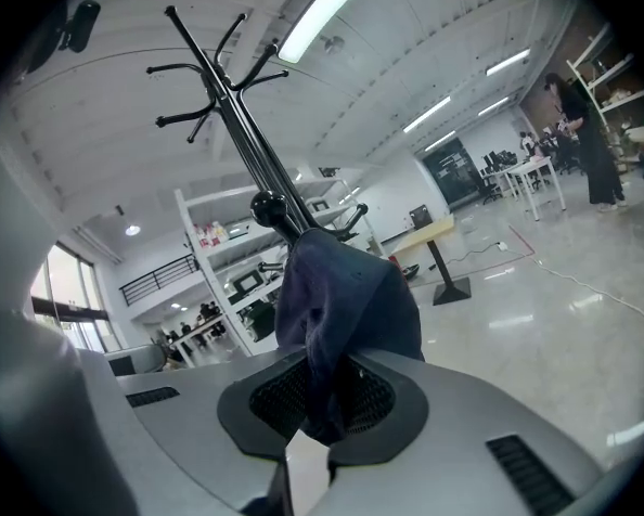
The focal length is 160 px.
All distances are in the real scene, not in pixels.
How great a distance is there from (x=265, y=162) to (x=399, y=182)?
5.22 meters

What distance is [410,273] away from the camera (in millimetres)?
2416

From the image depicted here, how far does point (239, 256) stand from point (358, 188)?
14.826 feet

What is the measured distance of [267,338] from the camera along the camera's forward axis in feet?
3.90

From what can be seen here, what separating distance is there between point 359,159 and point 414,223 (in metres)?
2.44

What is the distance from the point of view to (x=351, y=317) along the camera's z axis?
0.09 metres

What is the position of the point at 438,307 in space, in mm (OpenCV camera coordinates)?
(1208, 505, 1443)

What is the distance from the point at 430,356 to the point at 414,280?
5.015 feet

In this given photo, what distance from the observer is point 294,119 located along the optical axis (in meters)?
1.94

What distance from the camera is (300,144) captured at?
2.56 metres

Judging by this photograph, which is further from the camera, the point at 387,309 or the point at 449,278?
the point at 449,278

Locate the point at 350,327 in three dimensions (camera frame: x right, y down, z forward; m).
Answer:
(0.016, 0.039, 0.086)

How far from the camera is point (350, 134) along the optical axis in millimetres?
2860

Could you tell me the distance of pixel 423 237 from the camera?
1424 millimetres

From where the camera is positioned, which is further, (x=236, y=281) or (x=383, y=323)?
(x=236, y=281)

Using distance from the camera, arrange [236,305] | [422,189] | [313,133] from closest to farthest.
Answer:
[236,305] < [313,133] < [422,189]

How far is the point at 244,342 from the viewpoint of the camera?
946mm

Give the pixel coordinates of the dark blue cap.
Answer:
(345, 297)
